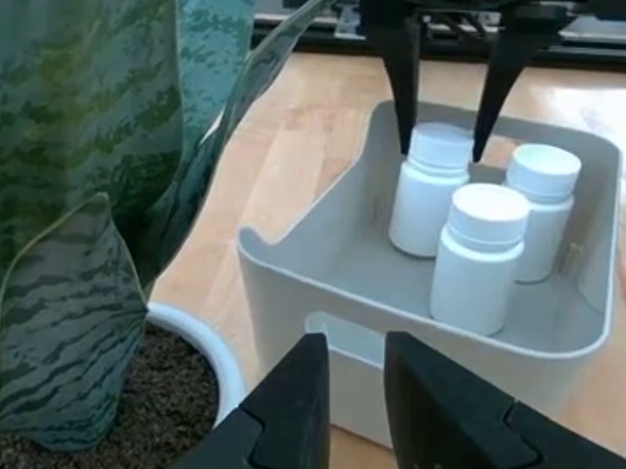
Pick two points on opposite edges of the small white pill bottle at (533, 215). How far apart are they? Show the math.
Real size: about 7.5 cm
Endpoints: (519, 280), (549, 146)
Apparent size = sqrt((549 - 519)^2 + (280 - 146)^2) = 137 px
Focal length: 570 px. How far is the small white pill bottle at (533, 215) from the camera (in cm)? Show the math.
Distance = focal length * real size / apparent size = 570 * 7.5 / 137 = 31.2 cm
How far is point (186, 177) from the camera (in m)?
0.120
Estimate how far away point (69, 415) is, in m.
0.135
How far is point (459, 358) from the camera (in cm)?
18.5
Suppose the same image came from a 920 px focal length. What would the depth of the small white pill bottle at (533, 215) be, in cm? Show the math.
Distance = focal length * real size / apparent size = 920 * 7.5 / 137 = 50.4 cm
